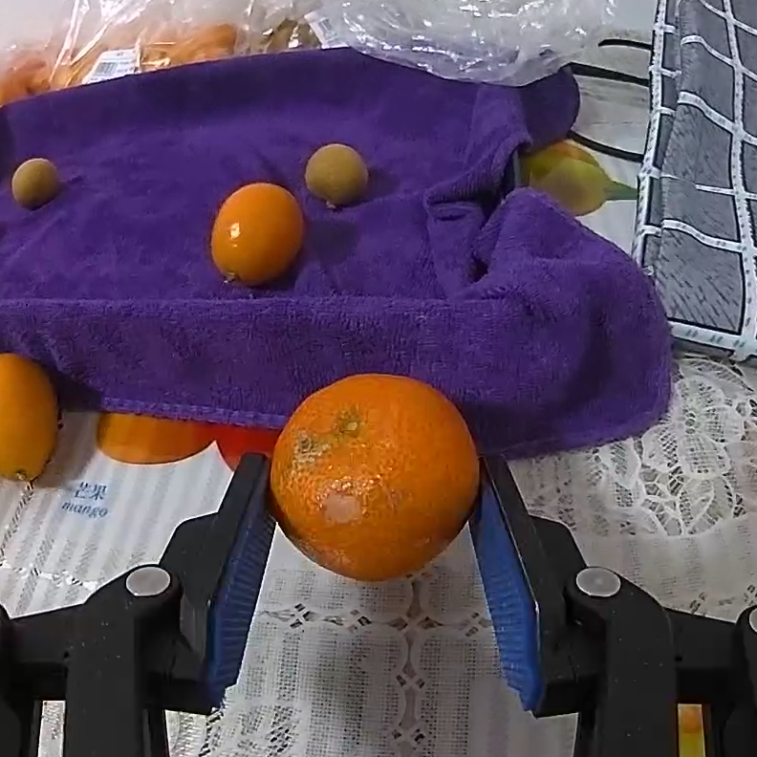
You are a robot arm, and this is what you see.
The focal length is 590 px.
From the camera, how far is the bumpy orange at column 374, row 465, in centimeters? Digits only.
9.9
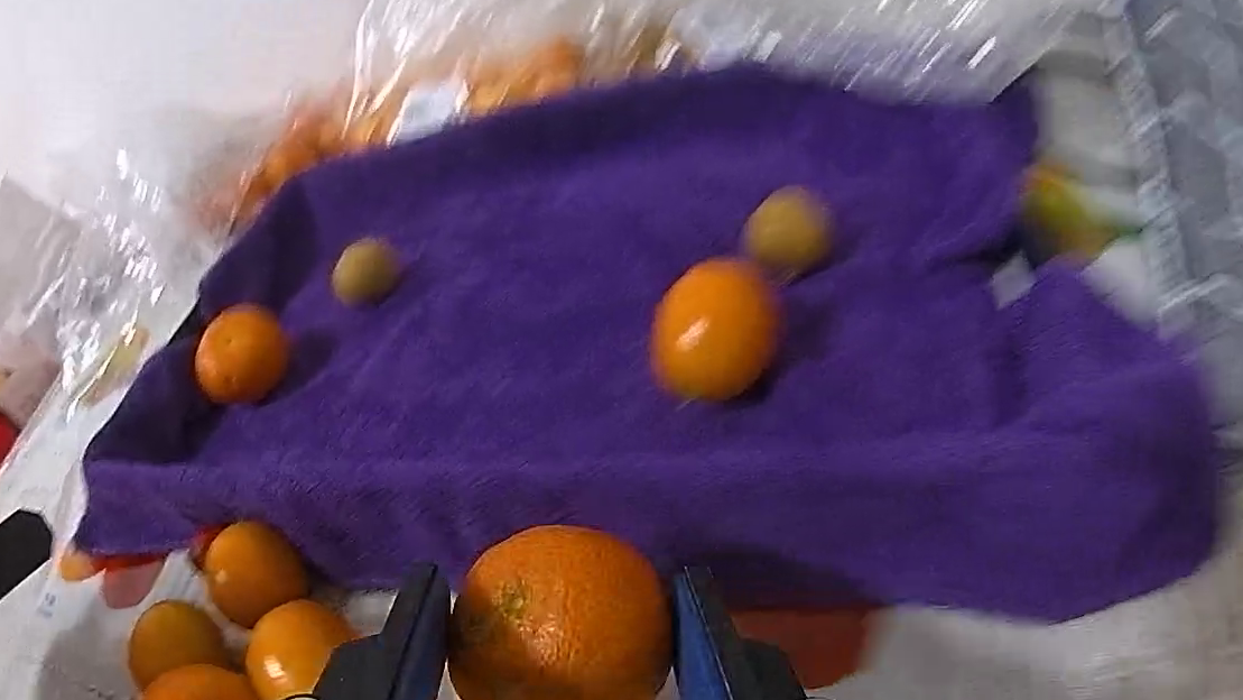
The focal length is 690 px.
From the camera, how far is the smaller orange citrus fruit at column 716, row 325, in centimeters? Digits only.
16.9
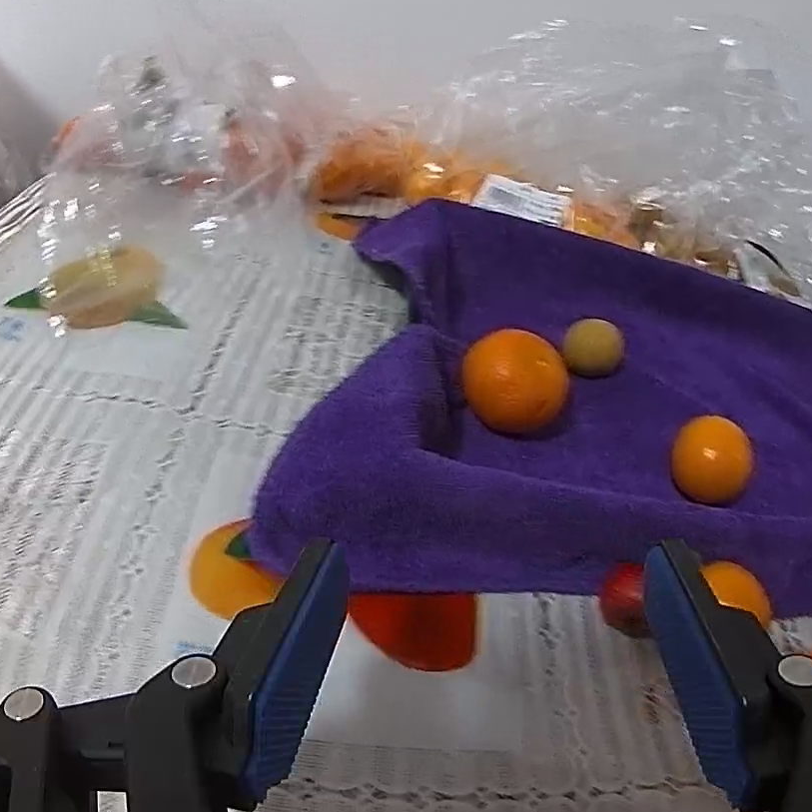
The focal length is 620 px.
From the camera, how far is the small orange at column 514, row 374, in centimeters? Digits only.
22.0
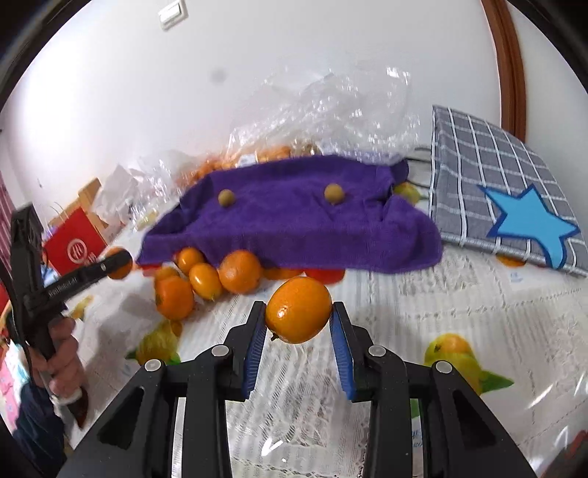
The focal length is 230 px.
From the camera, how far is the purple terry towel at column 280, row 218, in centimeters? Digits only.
28.4
